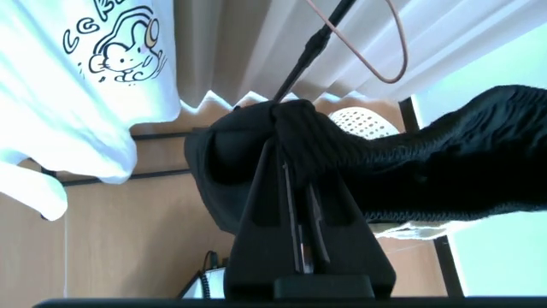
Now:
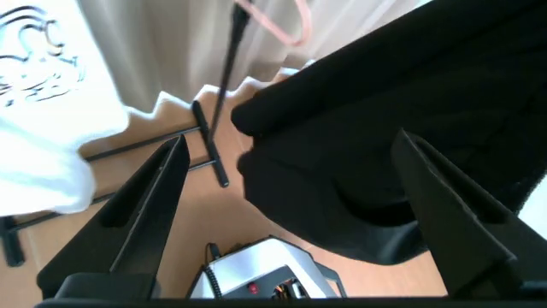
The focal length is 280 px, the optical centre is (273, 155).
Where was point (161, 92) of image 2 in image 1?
[209, 91]
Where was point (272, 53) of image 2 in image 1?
[320, 78]
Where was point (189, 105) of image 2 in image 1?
[232, 108]
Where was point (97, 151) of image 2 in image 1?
[142, 132]
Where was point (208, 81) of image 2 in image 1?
[254, 89]
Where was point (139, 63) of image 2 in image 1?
[202, 63]
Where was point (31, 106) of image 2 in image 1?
[117, 85]
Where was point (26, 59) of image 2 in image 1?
[129, 48]
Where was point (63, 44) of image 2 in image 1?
[156, 40]
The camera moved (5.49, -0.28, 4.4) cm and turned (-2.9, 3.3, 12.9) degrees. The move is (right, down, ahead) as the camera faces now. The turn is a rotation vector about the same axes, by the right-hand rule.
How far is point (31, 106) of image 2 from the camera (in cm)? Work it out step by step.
In image 1: (117, 85)
Lens distortion: small
Corrected for the turn = (117, 85) rotated by (2.9, -3.3, -12.9) degrees = (79, 107)
Disparity in x = 79 − 31 = 48 px
Pixels from centre = 79 − 273 = -194 px
Depth = (focal length × move right − pixels from centre × move ahead) ÷ disparity = (280 × 5.49 − (-194) × 4.4) ÷ 48 = (1537.2 − (-853.6)) ÷ 48 = 2390.8 ÷ 48 = 49.8 cm
